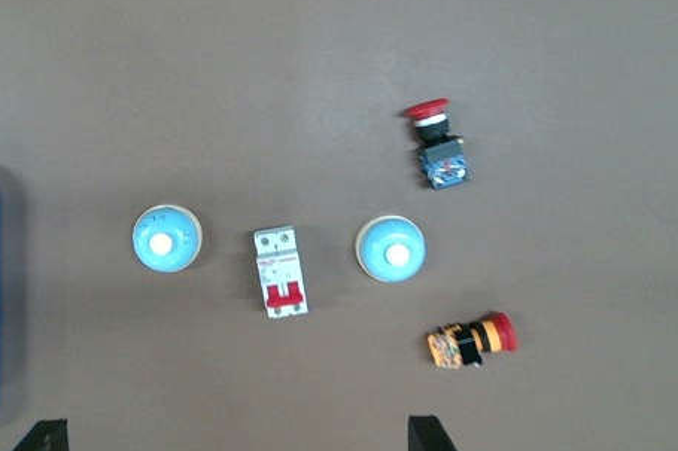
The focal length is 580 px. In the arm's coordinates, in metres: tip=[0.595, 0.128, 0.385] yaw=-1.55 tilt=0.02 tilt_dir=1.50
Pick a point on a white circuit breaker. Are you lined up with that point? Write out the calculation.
White circuit breaker: pixel (277, 253)
Where the gripper would land: (268, 240)
Error right in the image: about 0.008 m
Error up in the image: about -0.010 m
Image right, in the arm's axes = (cos(yaw), sin(yaw)) = (cos(-1.55), sin(-1.55)) = (0.021, -1.000)
Image up, in the arm's axes = (-sin(yaw), cos(yaw)) = (1.000, 0.021)
Move = error right * image right + error up * image up = 0.008 * (0.021, -1.000) + (-0.010) * (1.000, 0.021) = (-0.010, -0.008) m
Target = tip + move = (0.595, 0.128) + (-0.010, -0.008) = (0.585, 0.120) m
Length of the move = sqrt((-0.010)^2 + (-0.008)^2) = 0.013 m
Lined up (within 0.02 m)? 0.013 < 0.02, so yes
